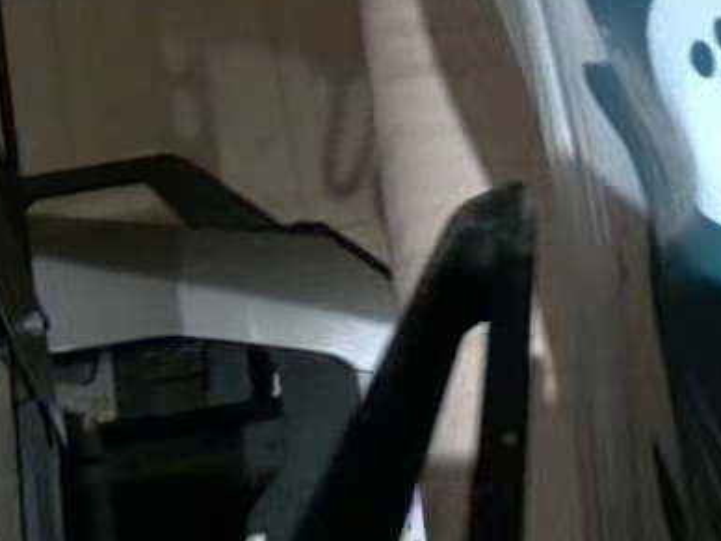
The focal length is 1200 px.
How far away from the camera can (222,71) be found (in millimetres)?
1161

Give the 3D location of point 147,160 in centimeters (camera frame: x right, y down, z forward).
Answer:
(-15.2, -8.1, 92.0)

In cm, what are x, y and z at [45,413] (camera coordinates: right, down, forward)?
(-12.2, 5.7, 50.5)

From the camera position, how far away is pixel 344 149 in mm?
1112

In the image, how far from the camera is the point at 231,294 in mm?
849

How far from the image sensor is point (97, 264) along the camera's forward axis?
34.22 inches

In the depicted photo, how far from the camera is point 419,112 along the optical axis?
304mm

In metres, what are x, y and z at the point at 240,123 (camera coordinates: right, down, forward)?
(-0.106, -0.136, 1.143)

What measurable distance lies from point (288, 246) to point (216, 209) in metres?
0.07

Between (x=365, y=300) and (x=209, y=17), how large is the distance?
1.492 ft

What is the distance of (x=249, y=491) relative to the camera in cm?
85.2

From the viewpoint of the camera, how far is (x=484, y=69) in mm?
297

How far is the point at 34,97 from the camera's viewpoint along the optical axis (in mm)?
1212

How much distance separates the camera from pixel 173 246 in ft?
2.86
